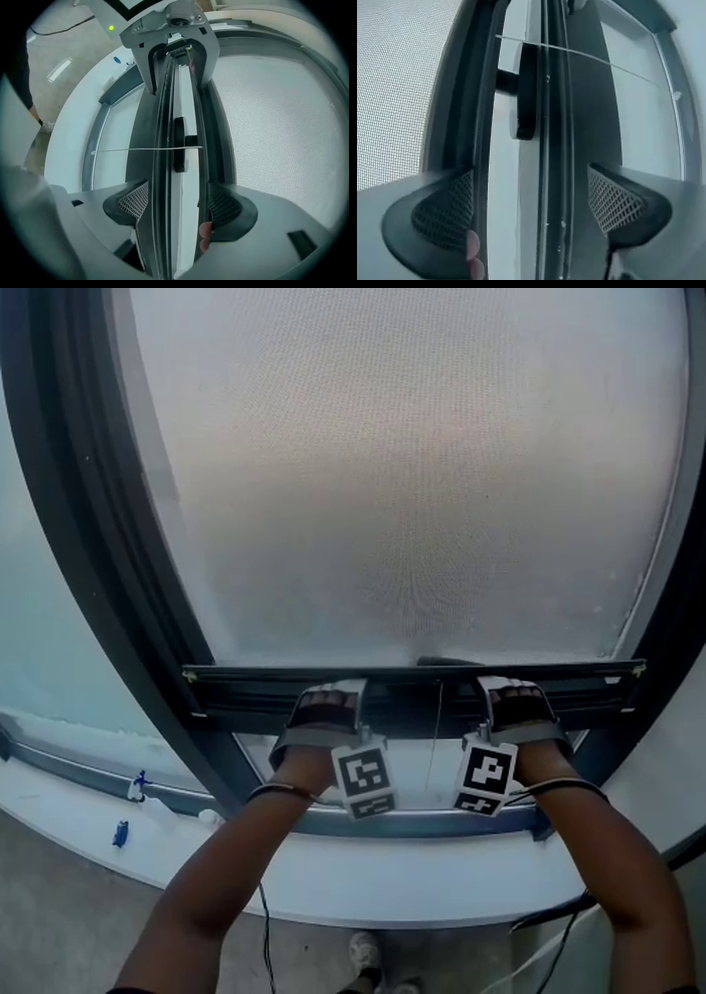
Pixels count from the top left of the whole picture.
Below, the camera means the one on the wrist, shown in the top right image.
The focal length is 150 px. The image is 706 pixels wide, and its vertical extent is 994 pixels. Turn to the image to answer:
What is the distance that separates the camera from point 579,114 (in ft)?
0.469

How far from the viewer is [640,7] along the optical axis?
36.5 centimetres

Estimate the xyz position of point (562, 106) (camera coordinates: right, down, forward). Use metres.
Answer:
(0.030, -0.031, 0.140)

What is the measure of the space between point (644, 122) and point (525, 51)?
17.70 inches

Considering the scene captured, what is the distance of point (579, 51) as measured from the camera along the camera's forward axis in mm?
150

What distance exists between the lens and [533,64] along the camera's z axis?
15.4 cm

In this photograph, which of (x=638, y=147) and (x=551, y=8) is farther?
(x=638, y=147)

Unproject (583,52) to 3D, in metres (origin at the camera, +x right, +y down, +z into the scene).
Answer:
(0.063, -0.099, 0.151)

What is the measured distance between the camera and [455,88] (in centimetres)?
8.6

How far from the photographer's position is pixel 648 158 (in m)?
0.409

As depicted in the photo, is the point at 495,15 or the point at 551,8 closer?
the point at 495,15

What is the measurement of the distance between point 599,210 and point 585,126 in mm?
86

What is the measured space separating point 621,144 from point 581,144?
69 mm

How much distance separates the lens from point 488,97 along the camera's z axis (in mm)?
95

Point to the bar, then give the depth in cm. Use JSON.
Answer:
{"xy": [548, 142], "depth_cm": 14.0}

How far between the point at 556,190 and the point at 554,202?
11mm

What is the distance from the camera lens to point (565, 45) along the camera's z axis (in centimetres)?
13.9

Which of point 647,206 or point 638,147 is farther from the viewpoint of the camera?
point 638,147
